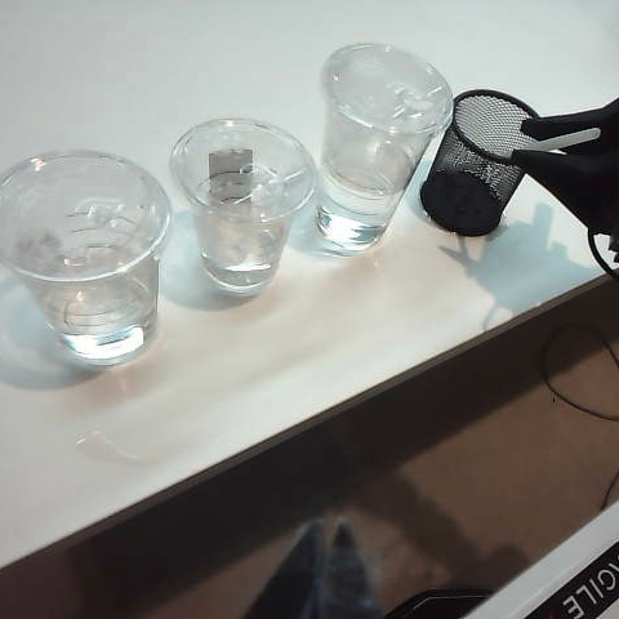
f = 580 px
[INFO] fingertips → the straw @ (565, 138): 43 cm
